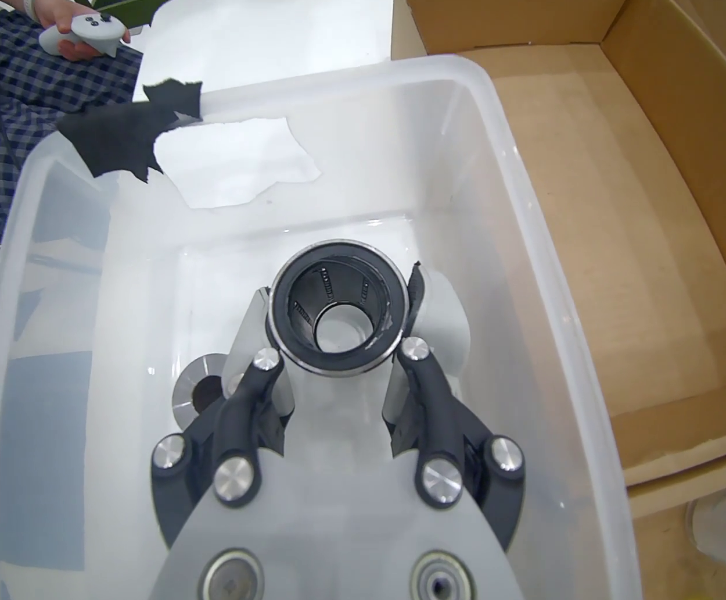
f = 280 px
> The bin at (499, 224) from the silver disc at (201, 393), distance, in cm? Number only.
14.2
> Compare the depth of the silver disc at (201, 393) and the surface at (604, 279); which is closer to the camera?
silver disc at (201, 393)
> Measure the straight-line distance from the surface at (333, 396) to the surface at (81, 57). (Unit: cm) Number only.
58.9
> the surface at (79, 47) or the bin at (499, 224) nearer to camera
bin at (499, 224)
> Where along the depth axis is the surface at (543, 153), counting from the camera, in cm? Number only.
20.6
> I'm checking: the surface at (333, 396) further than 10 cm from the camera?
Yes
